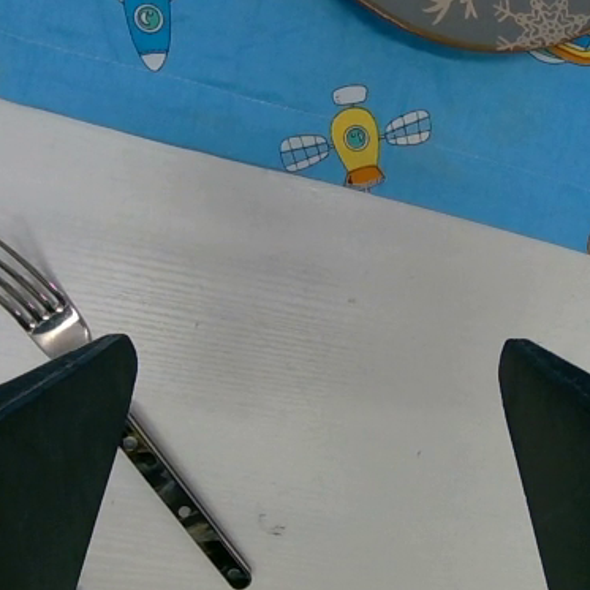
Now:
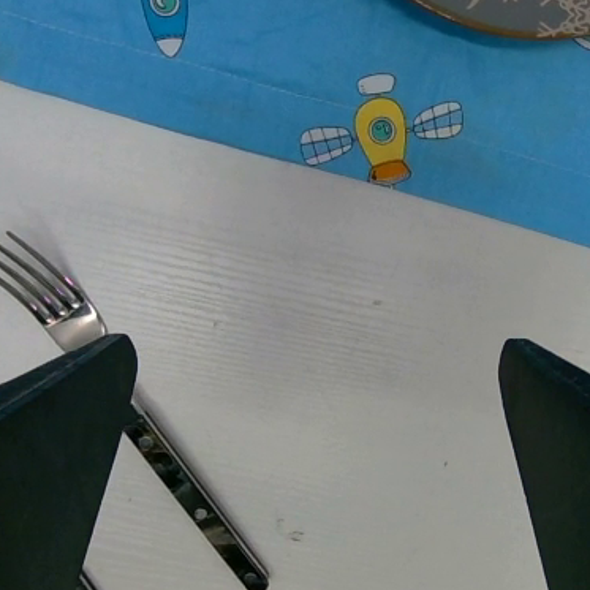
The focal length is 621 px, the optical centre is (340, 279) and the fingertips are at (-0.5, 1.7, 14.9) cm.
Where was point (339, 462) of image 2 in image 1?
[318, 456]
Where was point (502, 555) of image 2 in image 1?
[475, 542]
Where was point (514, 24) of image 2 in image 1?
[475, 38]
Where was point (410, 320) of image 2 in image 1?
[384, 317]
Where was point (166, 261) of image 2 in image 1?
[148, 264]
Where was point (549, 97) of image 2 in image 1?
[508, 105]
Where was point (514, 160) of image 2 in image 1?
[479, 163]
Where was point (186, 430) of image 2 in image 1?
[168, 430]
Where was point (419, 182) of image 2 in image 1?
[393, 186]
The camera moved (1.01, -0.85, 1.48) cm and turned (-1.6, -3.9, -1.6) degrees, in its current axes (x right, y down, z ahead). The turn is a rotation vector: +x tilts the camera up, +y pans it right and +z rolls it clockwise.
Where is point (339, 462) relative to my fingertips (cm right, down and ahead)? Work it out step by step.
Match in image 1: (318, 456)
Lens distortion: small
Corrected for the turn = (318, 456) rotated by (1.6, 3.9, 1.6) degrees = (356, 437)
Disparity in y = 437 - 462 = -25 px
Pixels from centre = 437 - 279 = 158 px
Depth = (focal length · move down - pixels from centre · move ahead) / disparity = (621 · (-0.85) - 158 · 1.48) / (-25) = (-527.85 - 233.84) / (-25) = -761.69 / (-25) = 30.5 cm
Right of the camera = (x - centre x) · depth / focal length = (339 - 340) · 30.5 / 621 = 0.0 cm
Down from the camera = (y - centre y) · depth / focal length = (462 - 279) · 30.5 / 621 = 9.0 cm
From the fingertips = (right, down, depth) - fingertips = (0.0, 9.0, 30.5) - (-0.5, 1.7, 14.9) = (0.5, 7.3, 15.6) cm
Between the fingers? no
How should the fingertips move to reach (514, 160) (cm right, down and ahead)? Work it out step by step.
Match in image 1: (479, 163)
Lens distortion: small, but the point shifts too little to triangulate reliably
Depth by eye ≈ 27.3 cm
Right of the camera = (x - centre x) · depth / focal length = (514 - 340) · 27.3 / 621 = 7.6 cm
Down from the camera = (y - centre y) · depth / focal length = (160 - 279) · 27.3 / 621 = -5.2 cm
From the fingertips = (right, down, depth) - fingertips = (7.6, -5.2, 27.3) - (-0.5, 1.7, 14.9) = (8.1, -6.9, 12.4) cm
Between the fingers? no
